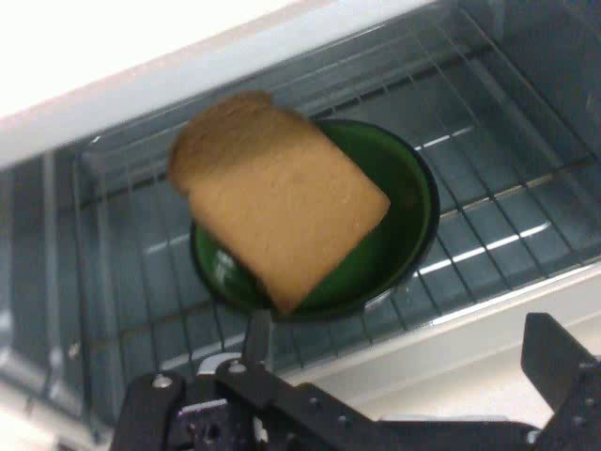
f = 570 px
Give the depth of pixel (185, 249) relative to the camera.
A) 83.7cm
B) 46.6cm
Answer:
B)
